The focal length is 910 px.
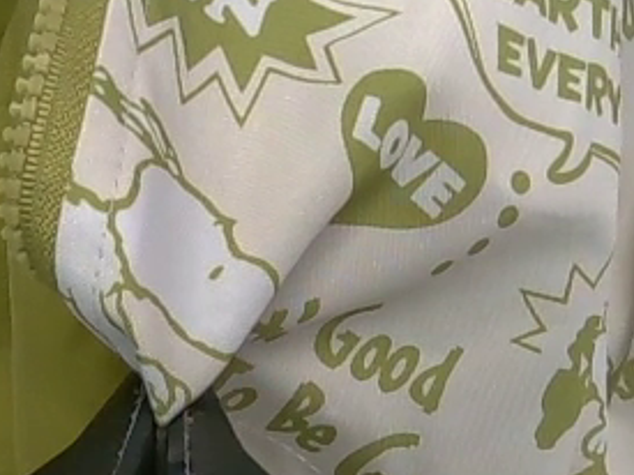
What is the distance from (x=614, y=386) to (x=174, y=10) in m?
0.116

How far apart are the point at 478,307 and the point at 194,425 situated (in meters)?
0.052

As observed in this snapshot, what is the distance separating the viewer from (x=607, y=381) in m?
0.184

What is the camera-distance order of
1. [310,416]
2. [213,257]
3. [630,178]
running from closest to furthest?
[213,257] → [310,416] → [630,178]

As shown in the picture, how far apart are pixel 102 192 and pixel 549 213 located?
6.6 centimetres

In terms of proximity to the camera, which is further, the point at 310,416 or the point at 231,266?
the point at 310,416

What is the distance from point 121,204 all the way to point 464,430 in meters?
0.070

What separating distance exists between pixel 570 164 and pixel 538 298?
2.3 cm

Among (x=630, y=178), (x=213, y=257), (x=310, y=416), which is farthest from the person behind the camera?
(x=630, y=178)

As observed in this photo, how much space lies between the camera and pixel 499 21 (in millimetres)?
131

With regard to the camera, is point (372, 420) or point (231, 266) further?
point (372, 420)

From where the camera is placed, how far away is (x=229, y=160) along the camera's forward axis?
0.118 metres

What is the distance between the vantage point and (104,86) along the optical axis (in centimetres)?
11.5

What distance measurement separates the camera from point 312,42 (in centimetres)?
12.3

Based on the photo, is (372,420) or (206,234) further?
(372,420)

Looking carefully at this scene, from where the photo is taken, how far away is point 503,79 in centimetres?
13.2

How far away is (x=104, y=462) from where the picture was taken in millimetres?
99

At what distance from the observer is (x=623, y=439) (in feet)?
0.580

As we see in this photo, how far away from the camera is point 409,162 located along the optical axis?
0.127m

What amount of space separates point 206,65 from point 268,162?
1.5cm

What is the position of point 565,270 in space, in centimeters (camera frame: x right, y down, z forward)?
(3.9, 0.6, 14.9)

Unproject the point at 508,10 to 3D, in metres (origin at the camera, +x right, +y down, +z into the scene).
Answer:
(0.026, -0.032, 0.132)

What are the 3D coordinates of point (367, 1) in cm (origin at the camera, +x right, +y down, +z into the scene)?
(0.6, -3.2, 12.5)
